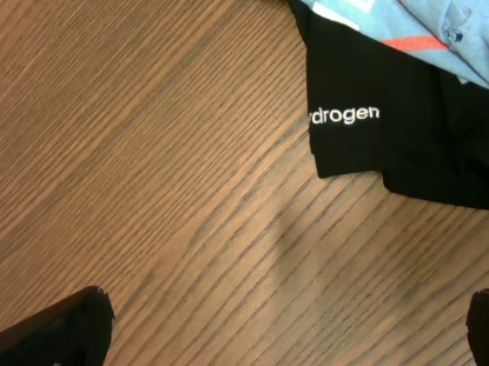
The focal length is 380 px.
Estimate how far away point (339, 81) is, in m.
0.22
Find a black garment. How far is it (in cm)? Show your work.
Pixel: (448, 141)
Edges: (384, 180), (436, 68)
Span in pixels = √((436 − 384)² + (180 − 68)²) = 123 px
Physical span ≈ 6.9 cm
Depth = focal length × physical span / span in pixels = 380 × 6.9 / 123 = 21.3 cm
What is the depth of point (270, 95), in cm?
24.2
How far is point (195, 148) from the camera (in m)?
0.25
